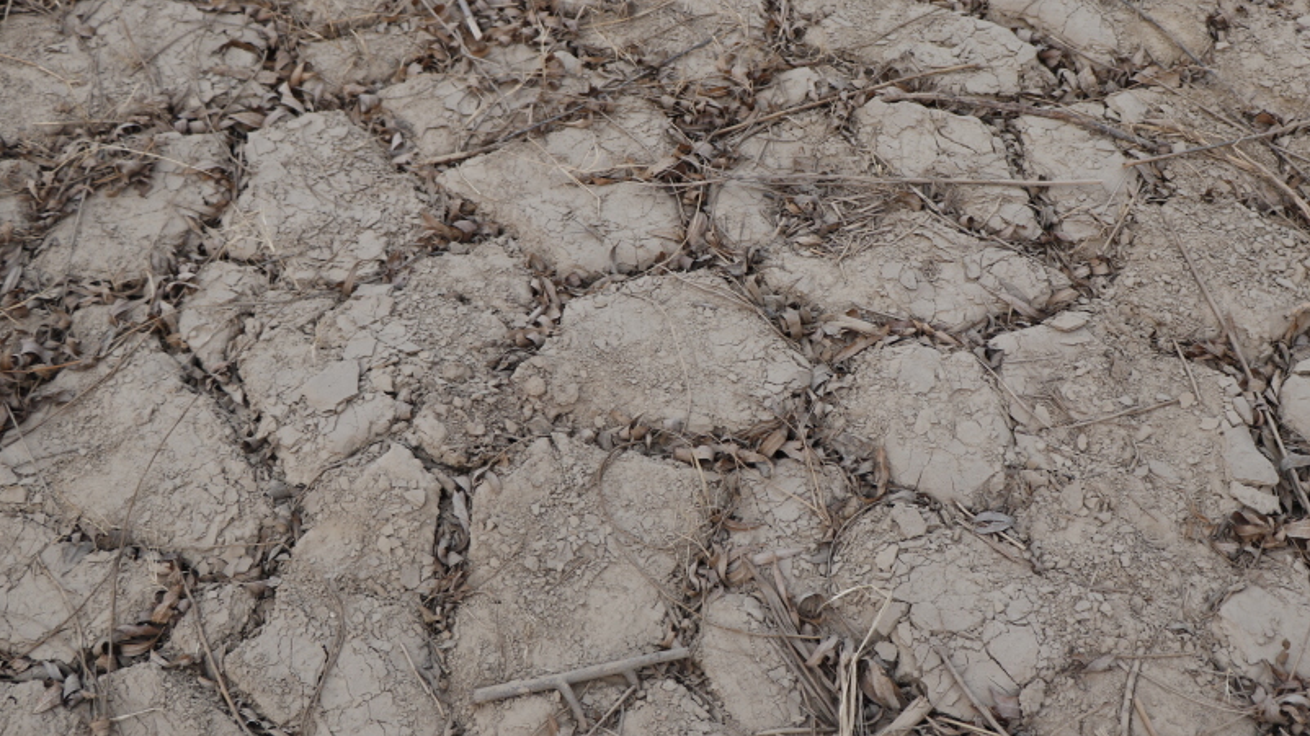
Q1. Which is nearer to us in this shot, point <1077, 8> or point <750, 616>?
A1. point <750, 616>

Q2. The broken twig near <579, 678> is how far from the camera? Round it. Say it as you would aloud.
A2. fifty-eight centimetres

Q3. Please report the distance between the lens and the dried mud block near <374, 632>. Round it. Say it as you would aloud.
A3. fifty-nine centimetres

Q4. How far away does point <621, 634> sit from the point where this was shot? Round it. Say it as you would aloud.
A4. sixty centimetres

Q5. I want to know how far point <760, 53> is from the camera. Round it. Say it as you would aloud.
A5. seventy-seven centimetres

